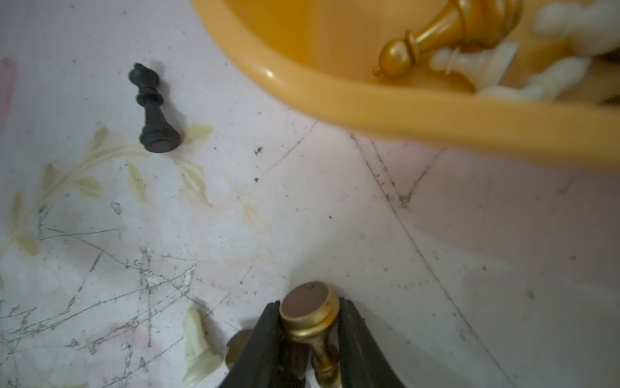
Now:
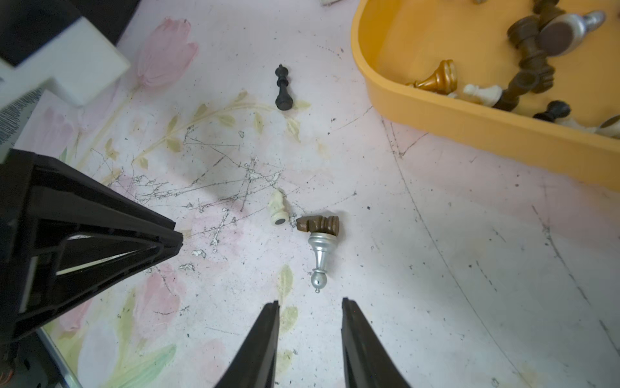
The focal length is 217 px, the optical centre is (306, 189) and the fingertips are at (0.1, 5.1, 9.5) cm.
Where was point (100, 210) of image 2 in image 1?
out of view
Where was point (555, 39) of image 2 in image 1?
out of view
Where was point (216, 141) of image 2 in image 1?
[83, 226]
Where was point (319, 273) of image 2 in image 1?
out of view
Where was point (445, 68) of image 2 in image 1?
out of view
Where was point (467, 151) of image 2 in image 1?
[550, 169]
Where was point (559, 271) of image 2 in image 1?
out of view
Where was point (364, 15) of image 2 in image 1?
out of view
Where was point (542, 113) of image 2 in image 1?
out of view
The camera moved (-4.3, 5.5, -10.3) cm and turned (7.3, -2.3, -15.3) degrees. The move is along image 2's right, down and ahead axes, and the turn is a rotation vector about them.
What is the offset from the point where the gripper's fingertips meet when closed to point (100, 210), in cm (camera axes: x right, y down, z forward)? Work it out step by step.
Match in image 1: out of view, so can't triangulate
Depth by eye ~ 11.4 cm
Right of the camera = (x - centre x) * depth / focal length = (100 - 306) * 11.4 / 217 = -10.8 cm
Down from the camera = (y - centre y) * depth / focal length = (210 - 189) * 11.4 / 217 = 1.1 cm
Offset = (right, down, depth) - fingertips = (-10.8, 1.1, 11.4) - (0.1, 5.1, 9.5) = (-10.9, -4.0, 1.9) cm
Between the fingers? no
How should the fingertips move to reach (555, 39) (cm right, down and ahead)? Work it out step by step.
Match in image 1: out of view, so can't triangulate
Depth by eye ~ 15.9 cm
Right of the camera ~ 18.4 cm
Down from the camera ~ -10.2 cm
Offset = (right, down, depth) - fingertips = (18.4, -10.2, 15.9) - (0.1, 5.1, 9.5) = (18.3, -15.3, 6.4) cm
Between the fingers? no
